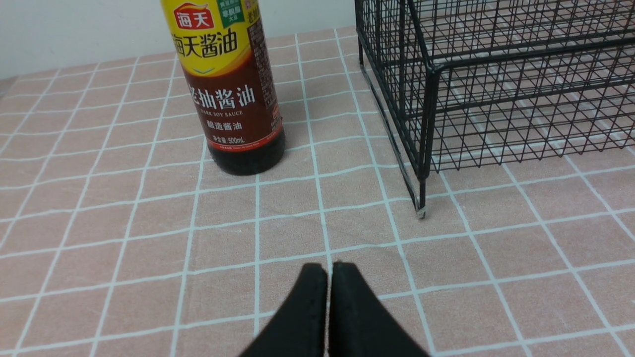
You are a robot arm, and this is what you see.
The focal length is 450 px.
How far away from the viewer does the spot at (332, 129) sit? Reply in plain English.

42.0 cm.

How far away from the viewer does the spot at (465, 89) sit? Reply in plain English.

44.7 cm.

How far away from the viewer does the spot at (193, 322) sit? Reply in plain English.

28.7 cm.

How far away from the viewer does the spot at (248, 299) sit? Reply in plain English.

29.6 cm.

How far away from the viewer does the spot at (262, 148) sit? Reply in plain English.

36.7 cm.

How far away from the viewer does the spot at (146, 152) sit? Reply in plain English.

41.8 cm.

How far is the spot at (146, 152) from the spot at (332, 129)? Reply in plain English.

Roughly 17.5 cm in a straight line.

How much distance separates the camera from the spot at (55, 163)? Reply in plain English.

Somewhere near 41.7 cm.

